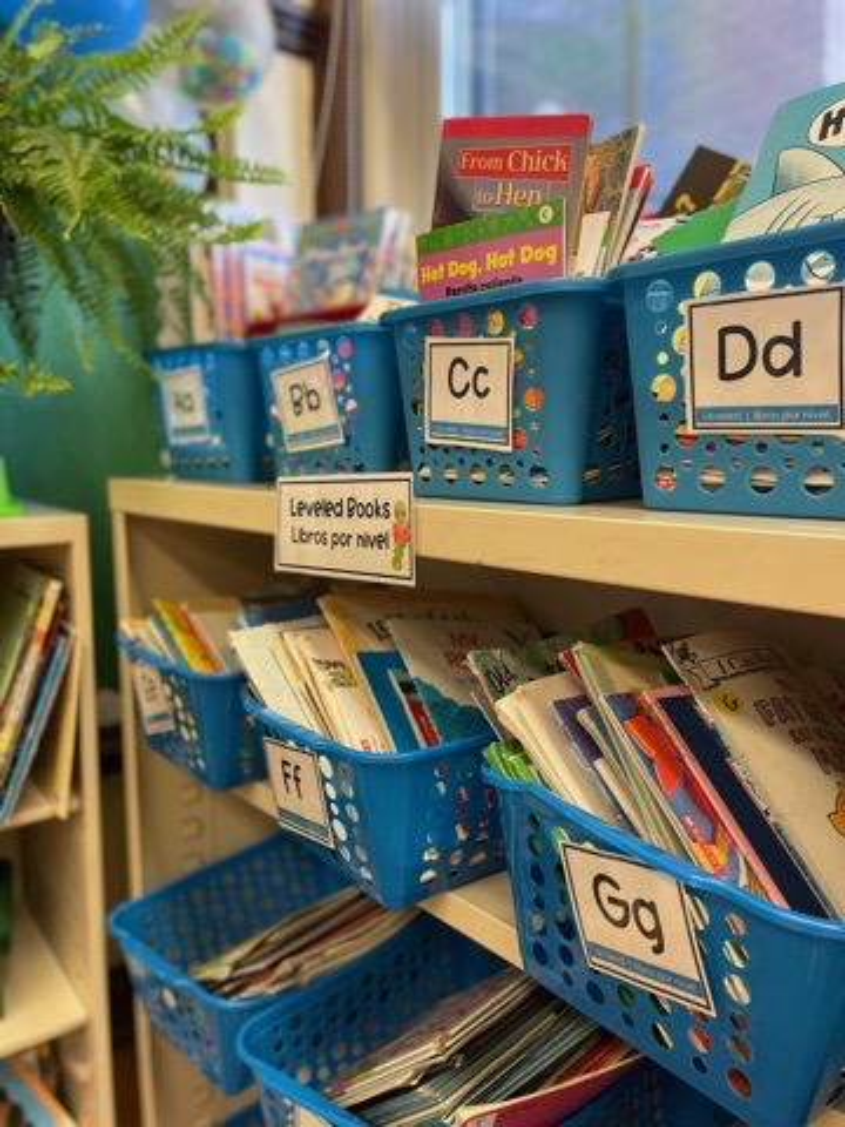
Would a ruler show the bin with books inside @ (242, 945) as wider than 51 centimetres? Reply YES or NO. NO
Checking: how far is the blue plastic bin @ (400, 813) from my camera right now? Around 122.9 centimetres.
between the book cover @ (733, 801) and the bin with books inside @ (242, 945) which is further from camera The bin with books inside, by depth.
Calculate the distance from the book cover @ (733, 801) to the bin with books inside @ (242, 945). Just about 74.2 centimetres.
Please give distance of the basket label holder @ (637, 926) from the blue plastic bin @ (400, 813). Roughly 25.6 centimetres in a straight line.
